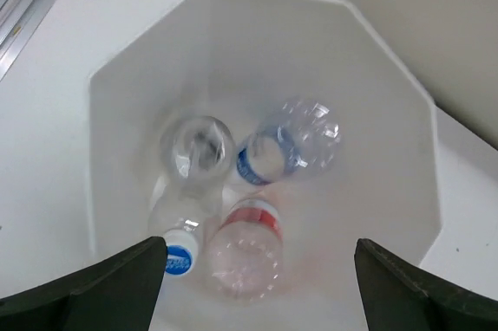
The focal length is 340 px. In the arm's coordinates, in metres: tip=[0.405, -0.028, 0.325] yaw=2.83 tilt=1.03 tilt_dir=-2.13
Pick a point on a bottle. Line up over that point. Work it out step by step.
Bottle: at (296, 143)
Going straight down, the gripper lands at: (177, 242)
Offset right in the image ≈ 0.085 m
Offset up in the image ≈ 0.091 m
Image right, in the arm's axes = (cos(yaw), sin(yaw)) = (cos(2.83), sin(2.83)) = (-0.952, 0.307)
Image up, in the arm's axes = (-sin(yaw), cos(yaw)) = (-0.307, -0.952)
Move = offset right × image right + offset up × image up = 0.085 × (-0.952, 0.307) + 0.091 × (-0.307, -0.952) = (-0.109, -0.061) m
Goal = tip + move = (0.405, -0.028) + (-0.109, -0.061) = (0.296, -0.089) m
Distance to move = √((-0.109)² + (-0.061)²) = 0.125 m
Lined up before moving (within 0.02 m)? 0.125 ≥ 0.02, so no
